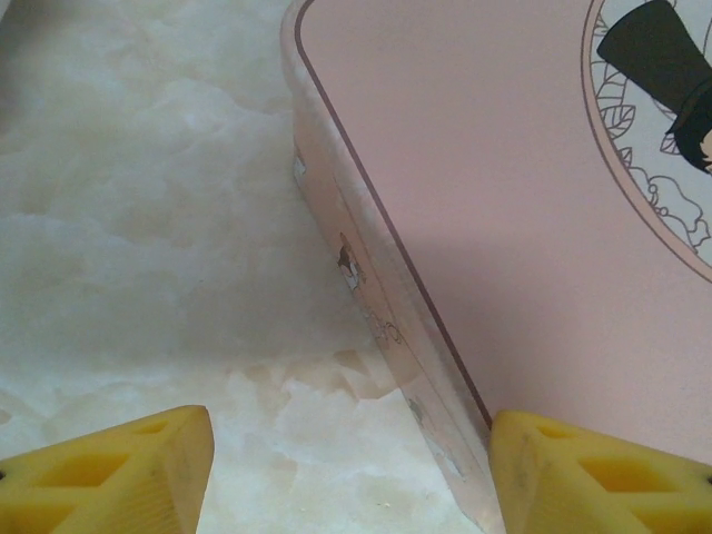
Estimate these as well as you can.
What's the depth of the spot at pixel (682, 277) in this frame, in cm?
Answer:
10
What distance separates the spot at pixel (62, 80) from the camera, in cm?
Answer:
18
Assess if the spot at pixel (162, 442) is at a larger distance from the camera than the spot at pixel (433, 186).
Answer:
no
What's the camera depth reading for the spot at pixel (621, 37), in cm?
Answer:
11
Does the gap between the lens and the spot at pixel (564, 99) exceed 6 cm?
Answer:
yes
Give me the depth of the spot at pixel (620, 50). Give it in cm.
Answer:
11
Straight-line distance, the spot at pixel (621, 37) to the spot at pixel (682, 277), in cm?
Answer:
6
